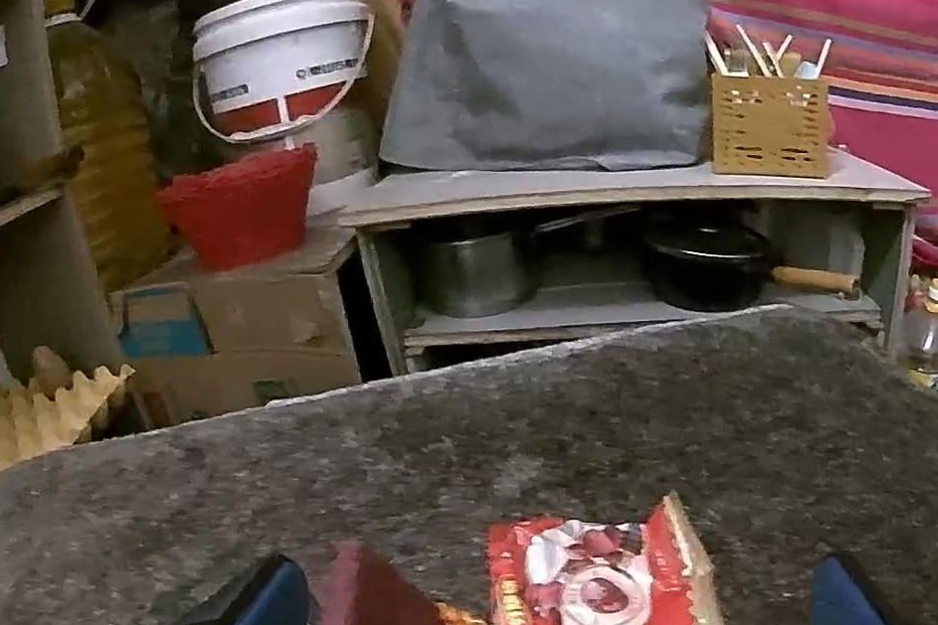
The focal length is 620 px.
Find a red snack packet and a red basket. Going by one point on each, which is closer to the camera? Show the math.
Red snack packet: pixel (568, 583), depth ≈ 24.6 cm
Red basket: pixel (243, 212), depth ≈ 67.2 cm
Comparison: 24.6 < 67.2
Answer: red snack packet
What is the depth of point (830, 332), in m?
0.44
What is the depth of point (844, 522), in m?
0.28
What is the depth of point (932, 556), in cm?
25.2
